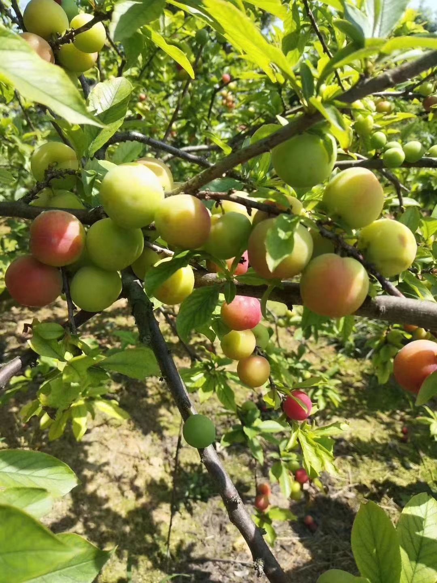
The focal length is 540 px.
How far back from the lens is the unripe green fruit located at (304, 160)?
336 mm.
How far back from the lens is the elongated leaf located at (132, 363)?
446 mm.
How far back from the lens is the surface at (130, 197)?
371 mm.
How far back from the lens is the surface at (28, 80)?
268 mm.
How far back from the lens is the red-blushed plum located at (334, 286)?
348 mm.
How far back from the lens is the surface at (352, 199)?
367 mm.
